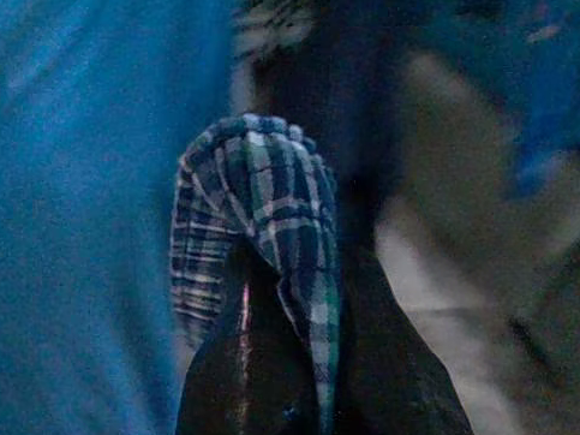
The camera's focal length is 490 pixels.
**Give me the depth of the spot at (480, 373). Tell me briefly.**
The spot at (480, 373) sits 93.1 cm from the camera.

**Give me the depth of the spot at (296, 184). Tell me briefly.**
The spot at (296, 184) sits 7.2 cm from the camera.

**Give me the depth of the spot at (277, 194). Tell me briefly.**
The spot at (277, 194) sits 7.1 cm from the camera.

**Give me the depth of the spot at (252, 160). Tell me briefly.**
The spot at (252, 160) sits 7.6 cm from the camera.

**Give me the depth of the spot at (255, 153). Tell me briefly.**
The spot at (255, 153) sits 7.6 cm from the camera.

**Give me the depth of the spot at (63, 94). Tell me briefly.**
The spot at (63, 94) sits 27.6 cm from the camera.

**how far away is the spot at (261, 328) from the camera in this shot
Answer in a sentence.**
The camera's distance to the spot at (261, 328) comes out to 6.2 cm.

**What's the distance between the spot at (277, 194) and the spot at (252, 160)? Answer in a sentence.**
Measured point to point, the spot at (277, 194) and the spot at (252, 160) are 0.8 cm apart.

